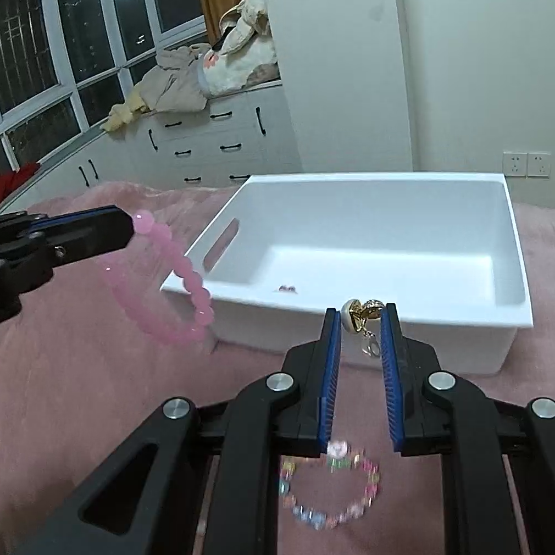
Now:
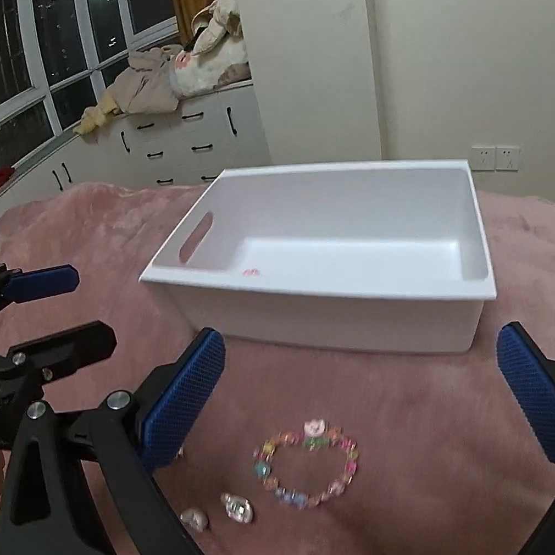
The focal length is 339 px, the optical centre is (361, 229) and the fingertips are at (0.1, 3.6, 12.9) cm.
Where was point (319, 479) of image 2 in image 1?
[339, 500]
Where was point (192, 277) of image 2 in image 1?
[215, 290]
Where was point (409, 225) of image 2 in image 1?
[442, 239]
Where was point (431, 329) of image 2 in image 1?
[462, 353]
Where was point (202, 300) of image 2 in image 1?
[225, 313]
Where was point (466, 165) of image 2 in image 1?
[502, 178]
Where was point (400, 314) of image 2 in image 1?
[431, 337]
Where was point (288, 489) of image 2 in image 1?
[305, 508]
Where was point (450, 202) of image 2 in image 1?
[485, 217]
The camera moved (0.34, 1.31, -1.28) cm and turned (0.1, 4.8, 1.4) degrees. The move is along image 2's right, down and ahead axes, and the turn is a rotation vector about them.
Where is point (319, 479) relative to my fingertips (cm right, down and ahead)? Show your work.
In image 1: (339, 500)
Lens distortion: too large to triangulate
Depth by eye ~ 19.5 cm
Right of the camera ~ -3.0 cm
Down from the camera ~ 18.1 cm
Offset = (right, down, depth) - fingertips = (-3.0, 18.1, 19.5) - (0.1, 3.6, 12.9) = (-3.1, 14.5, 6.6) cm
Is that point where the fingertips would close? no
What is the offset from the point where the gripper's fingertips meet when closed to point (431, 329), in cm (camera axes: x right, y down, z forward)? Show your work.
In image 1: (462, 353)
Lens distortion: too large to triangulate
Depth by eye ~ 24.9 cm
Right of the camera ~ 5.4 cm
Down from the camera ~ 7.7 cm
Offset = (right, down, depth) - fingertips = (5.4, 7.7, 24.9) - (0.1, 3.6, 12.9) = (5.3, 4.1, 12.0) cm
Is that point where the fingertips would close? no
